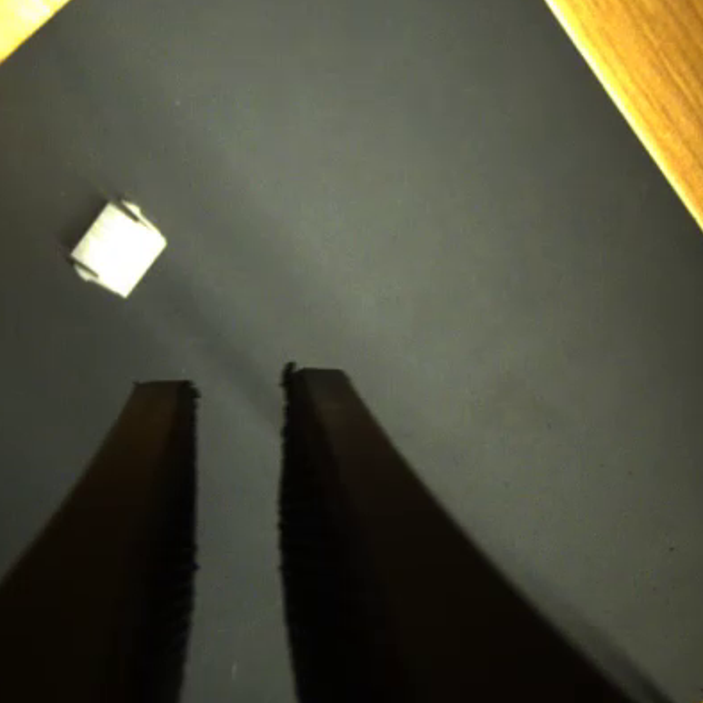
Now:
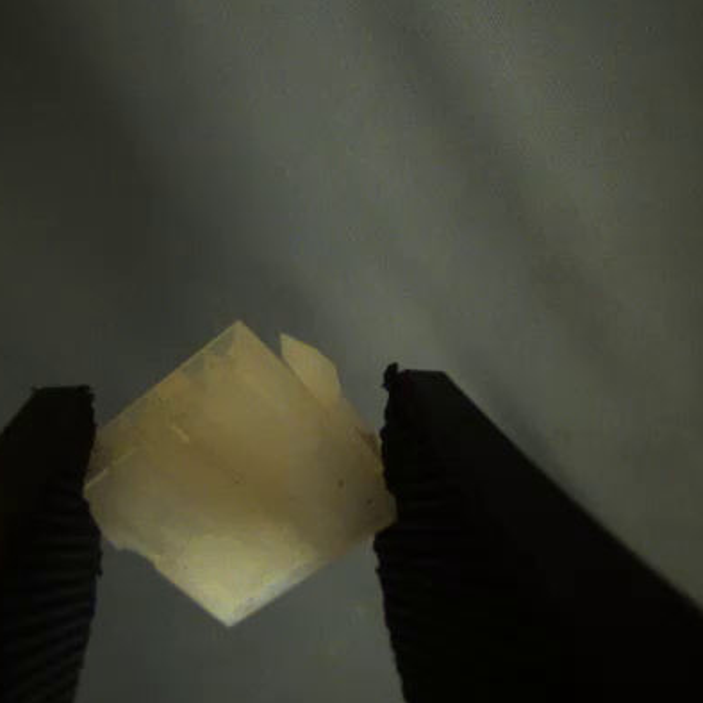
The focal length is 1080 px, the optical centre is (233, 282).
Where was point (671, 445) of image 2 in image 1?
[446, 373]
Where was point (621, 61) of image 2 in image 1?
[367, 139]
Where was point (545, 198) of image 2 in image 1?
[338, 226]
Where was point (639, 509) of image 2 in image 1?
[434, 418]
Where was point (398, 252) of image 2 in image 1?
[255, 269]
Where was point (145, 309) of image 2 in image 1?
[102, 325]
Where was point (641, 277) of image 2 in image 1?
[405, 267]
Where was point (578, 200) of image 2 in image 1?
[358, 224]
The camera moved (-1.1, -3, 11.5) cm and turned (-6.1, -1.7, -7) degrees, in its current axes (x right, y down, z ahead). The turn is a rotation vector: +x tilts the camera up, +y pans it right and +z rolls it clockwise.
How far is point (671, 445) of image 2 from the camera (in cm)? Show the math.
Match in image 1: (446, 373)
Lens distortion: small
Without the rotation = (446, 373) rotated by (6.1, 1.7, 7) degrees = (473, 286)
Shift in x = 473 - 671 = -198 px
Pixels from centre = 473 - 233 = 240 px
Depth = (focal length · move right - pixels from centre · move ahead) / shift = (1080 · (-1.1) - 240 · 11.5) / (-198) = (-1188 - 2760) / (-198) = -3948 / (-198) = 19.9 cm
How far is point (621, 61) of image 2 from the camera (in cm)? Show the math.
Match in image 1: (367, 139)
Lens distortion: small
Without the rotation = (367, 139) rotated by (6.1, 1.7, 7) degrees = (427, 39)
Shift in x = 427 - 621 = -194 px
Pixels from centre = 427 - 233 = 194 px
Depth = (focal length · move right - pixels from centre · move ahead) / shift = (1080 · (-1.1) - 194 · 11.5) / (-194) = (-1188 - 2231) / (-194) = -3419 / (-194) = 17.6 cm
